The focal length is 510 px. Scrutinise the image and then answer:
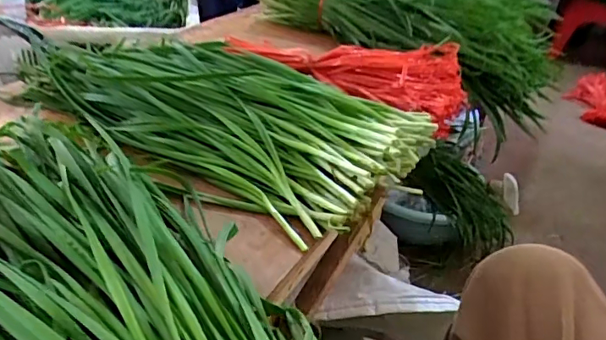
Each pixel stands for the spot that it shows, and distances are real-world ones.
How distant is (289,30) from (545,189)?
889mm

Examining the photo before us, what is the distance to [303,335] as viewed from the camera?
34.8 centimetres

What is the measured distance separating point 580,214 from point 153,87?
3.688 feet

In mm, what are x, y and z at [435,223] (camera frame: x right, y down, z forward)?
(264, 107, 1020)

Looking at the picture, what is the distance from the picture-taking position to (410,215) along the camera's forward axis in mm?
1017

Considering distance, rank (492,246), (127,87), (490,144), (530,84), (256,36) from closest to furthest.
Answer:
(127,87), (530,84), (256,36), (492,246), (490,144)

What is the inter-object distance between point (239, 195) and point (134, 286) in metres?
0.17

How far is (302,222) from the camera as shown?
1.498 ft

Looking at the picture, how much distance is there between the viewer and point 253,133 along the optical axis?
19.55 inches

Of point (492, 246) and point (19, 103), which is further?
point (492, 246)

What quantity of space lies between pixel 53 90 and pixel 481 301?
0.49 metres

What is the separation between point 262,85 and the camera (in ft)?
1.74

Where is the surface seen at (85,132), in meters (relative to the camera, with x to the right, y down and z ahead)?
(-0.214, -0.037, 0.505)

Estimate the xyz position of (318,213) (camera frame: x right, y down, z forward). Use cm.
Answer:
(1.4, 3.9, 45.8)

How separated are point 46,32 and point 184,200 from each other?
0.65 m

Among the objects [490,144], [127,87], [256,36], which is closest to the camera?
[127,87]

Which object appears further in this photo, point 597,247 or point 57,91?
point 597,247

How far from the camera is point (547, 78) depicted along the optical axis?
760 mm

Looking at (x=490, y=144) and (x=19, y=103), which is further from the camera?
(x=490, y=144)

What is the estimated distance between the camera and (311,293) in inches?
20.66

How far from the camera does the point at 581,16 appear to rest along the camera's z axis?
1695 mm

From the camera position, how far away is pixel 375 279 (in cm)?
58.6

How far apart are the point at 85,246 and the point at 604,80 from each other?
1776mm
